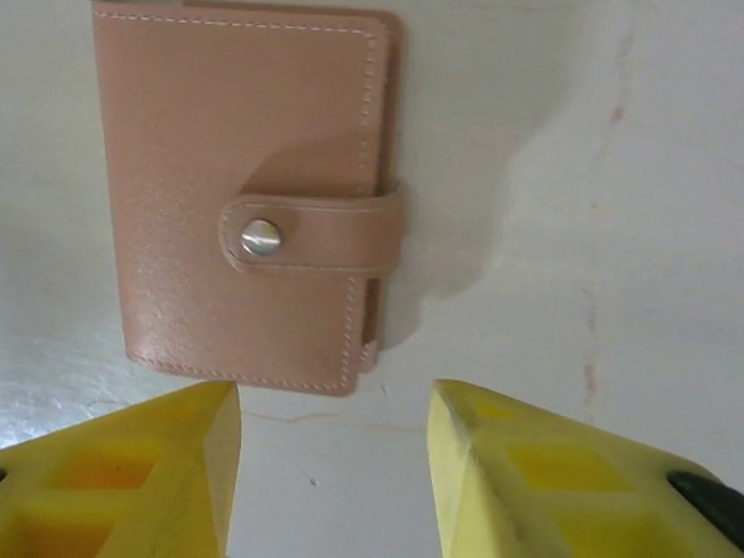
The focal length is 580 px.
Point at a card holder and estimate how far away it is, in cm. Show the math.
Position in the image: (241, 218)
Edges: (110, 196), (404, 196)
Apparent span = 404 - 110 = 294 px
Actual span ≈ 7.8 cm
Depth = focal length × actual span / apparent span = 580 × 7.8 / 294 = 15.4 cm
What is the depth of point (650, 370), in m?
0.156
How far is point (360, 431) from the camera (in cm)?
18.7
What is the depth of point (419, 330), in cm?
16.9
